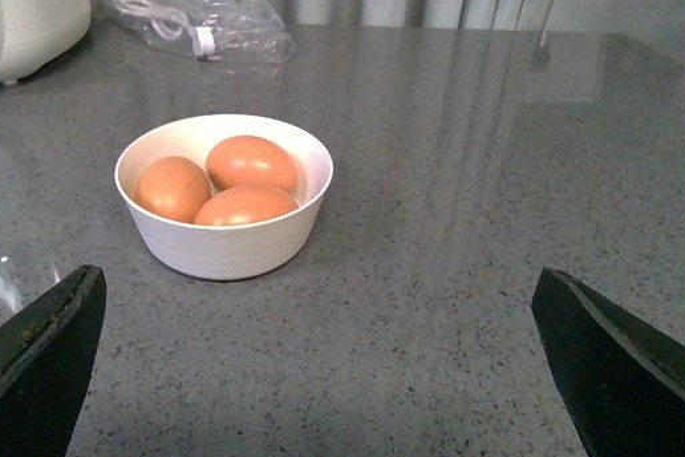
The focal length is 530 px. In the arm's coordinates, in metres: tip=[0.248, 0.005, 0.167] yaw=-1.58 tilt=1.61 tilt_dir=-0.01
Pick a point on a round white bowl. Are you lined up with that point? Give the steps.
Round white bowl: pixel (242, 251)
Going straight down, the gripper lands: below the image
Gap right in the image ≈ -0.023 m
Gap up in the image ≈ 0.130 m
Image right, in the arm's axes = (cos(yaw), sin(yaw)) = (cos(-1.58), sin(-1.58)) = (-0.009, -1.000)
Image up, in the arm's axes = (-sin(yaw), cos(yaw)) = (1.000, -0.009)
Move = gap right × image right + gap up × image up = -0.023 × (-0.009, -1.000) + 0.130 × (1.000, -0.009) = (0.130, 0.022) m
Goal = tip + move = (0.248, 0.005) + (0.130, 0.022) = (0.378, 0.027) m
Length of the move = √(0.130² + 0.022²) = 0.132 m
Lined up (within 0.02 m)? 0.132 ≥ 0.02, so no
